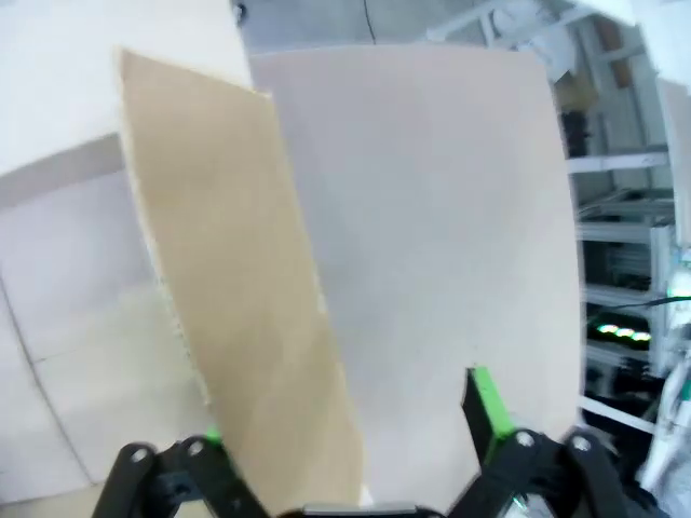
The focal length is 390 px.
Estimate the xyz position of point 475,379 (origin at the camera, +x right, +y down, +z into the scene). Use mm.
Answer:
(44, 38, 126)

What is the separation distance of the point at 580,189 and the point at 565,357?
1456 millimetres

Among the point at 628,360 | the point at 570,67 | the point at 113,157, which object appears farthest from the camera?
the point at 570,67

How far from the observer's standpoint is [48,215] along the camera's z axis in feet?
0.757

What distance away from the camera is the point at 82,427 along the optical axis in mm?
253

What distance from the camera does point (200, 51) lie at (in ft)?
0.621

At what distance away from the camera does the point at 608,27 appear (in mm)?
1742

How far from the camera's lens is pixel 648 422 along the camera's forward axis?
1246 millimetres

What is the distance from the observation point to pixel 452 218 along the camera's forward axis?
0.387 m

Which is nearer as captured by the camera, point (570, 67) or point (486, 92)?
point (486, 92)

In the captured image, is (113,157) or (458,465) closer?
(113,157)

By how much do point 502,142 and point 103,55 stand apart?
402 millimetres

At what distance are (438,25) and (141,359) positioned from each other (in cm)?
148.9

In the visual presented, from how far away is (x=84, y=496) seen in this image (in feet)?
0.810

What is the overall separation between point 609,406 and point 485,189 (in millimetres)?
1723

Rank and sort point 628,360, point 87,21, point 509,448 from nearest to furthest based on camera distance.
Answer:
point 509,448
point 87,21
point 628,360

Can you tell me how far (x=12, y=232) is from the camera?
218 mm

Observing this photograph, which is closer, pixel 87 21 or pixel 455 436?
pixel 87 21

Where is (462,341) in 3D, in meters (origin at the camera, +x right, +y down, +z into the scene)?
(0.127, 0.080, 0.410)

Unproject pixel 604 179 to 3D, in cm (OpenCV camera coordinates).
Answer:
(133.9, -46.0, 169.0)

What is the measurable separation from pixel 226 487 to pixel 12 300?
27.0cm

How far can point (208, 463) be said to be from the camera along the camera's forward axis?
9.0 centimetres

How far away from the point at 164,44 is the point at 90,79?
0.047m
